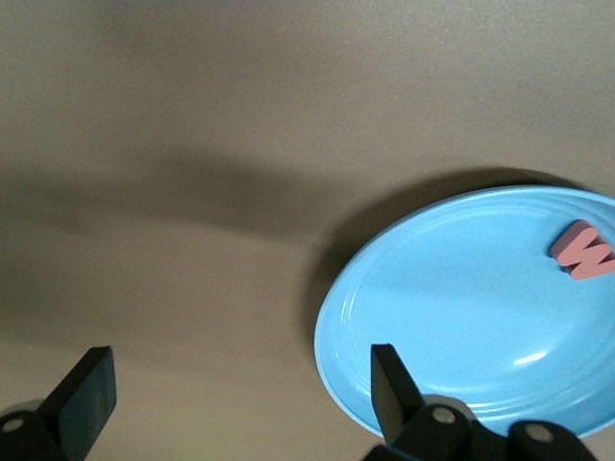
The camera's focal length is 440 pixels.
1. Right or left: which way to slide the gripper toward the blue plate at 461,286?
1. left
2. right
2
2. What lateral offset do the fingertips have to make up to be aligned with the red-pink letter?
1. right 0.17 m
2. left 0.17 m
1
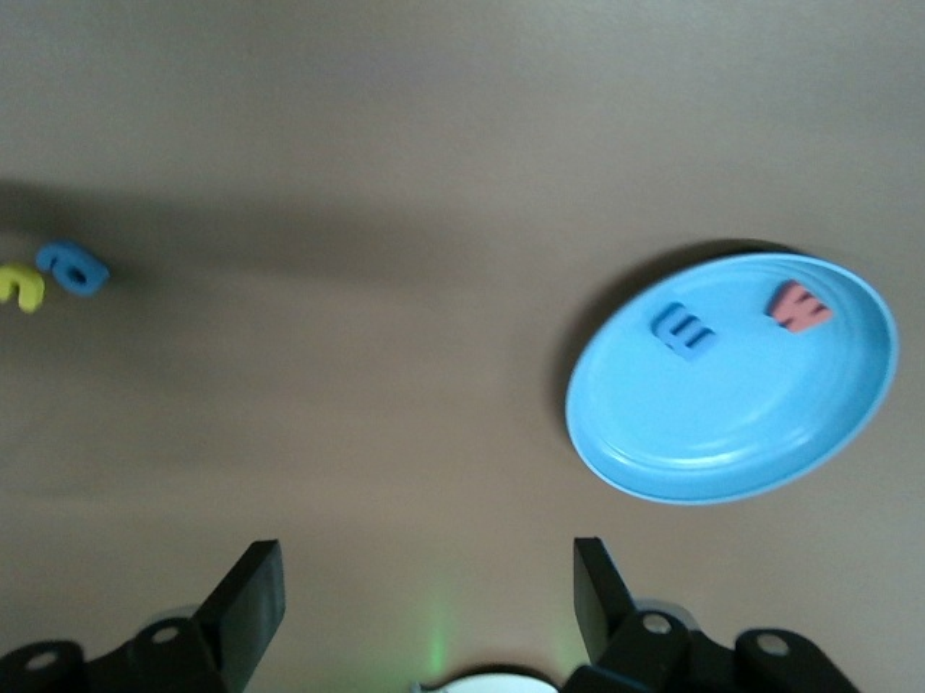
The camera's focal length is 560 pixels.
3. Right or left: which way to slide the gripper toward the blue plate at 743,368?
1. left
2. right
2
